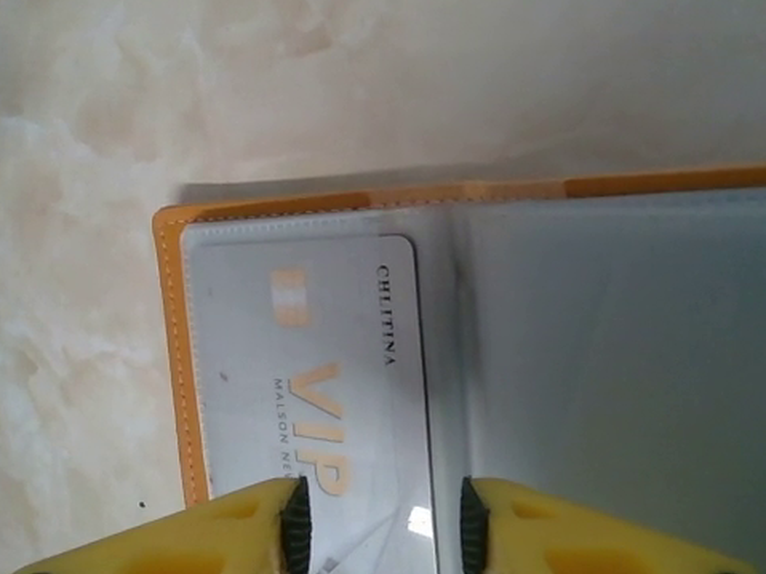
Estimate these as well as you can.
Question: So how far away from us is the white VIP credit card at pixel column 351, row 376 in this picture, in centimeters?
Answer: 11.8

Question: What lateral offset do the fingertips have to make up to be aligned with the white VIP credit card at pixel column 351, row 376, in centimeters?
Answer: 0.6 left

